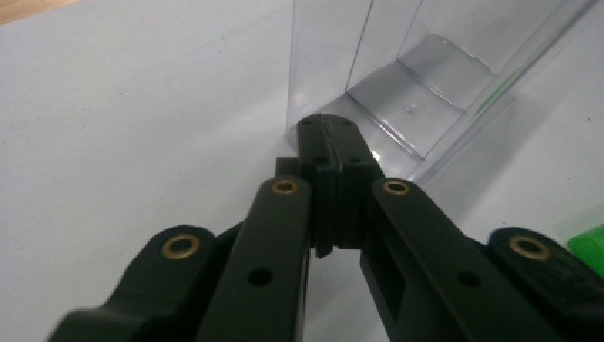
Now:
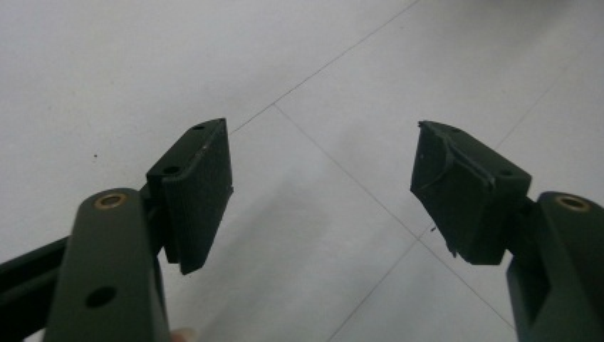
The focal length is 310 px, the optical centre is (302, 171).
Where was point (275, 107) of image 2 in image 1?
out of view
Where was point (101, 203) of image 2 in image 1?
on the gripper
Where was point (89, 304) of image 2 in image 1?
on the gripper
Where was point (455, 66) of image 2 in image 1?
out of view
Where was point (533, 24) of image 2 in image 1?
out of view
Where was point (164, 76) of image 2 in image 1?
out of view
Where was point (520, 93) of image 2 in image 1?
out of view
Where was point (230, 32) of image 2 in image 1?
out of view
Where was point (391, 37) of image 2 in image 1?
out of view
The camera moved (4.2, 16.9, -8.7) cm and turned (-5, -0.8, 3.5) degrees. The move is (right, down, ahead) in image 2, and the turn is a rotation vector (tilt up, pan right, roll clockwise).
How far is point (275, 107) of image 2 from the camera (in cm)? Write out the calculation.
Same point in image 1: out of view, so can't triangulate
Depth by eye ≈ 15.4 cm
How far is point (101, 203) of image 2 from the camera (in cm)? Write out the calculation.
Same point in image 1: it moves with the camera, so can't triangulate
Depth by eye ≈ 7.5 cm
